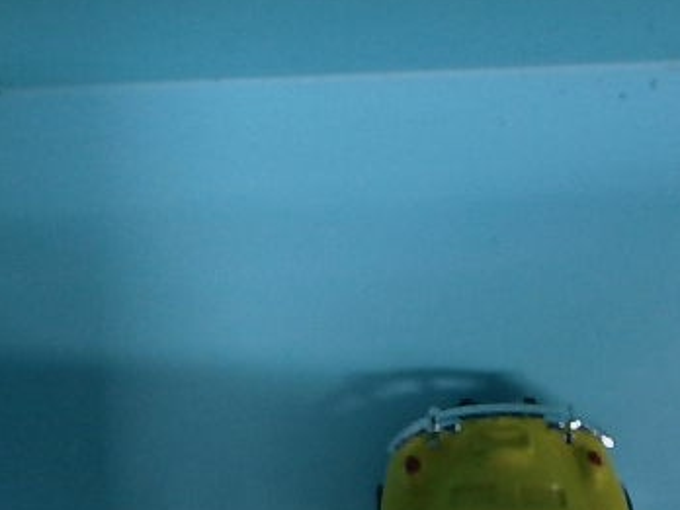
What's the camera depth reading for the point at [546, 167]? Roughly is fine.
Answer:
18 cm
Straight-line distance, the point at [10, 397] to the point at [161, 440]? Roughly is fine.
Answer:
3 cm
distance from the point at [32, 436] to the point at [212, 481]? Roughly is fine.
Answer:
4 cm
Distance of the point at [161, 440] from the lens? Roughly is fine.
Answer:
19 cm
